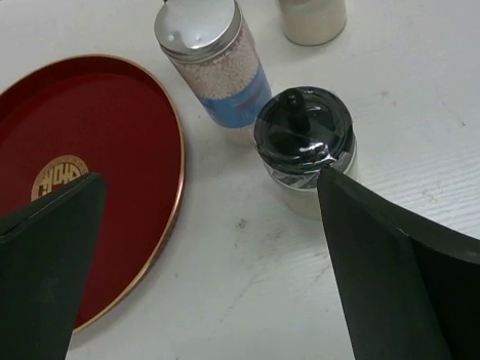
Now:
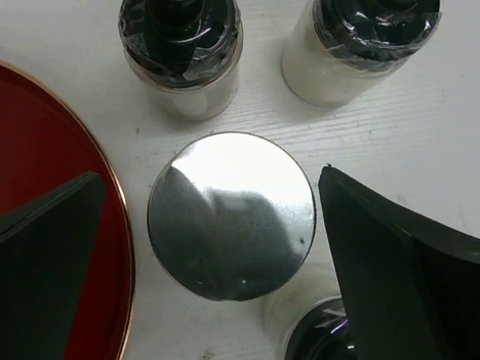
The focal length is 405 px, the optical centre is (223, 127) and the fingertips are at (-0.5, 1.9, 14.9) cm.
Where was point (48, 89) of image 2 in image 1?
[143, 68]
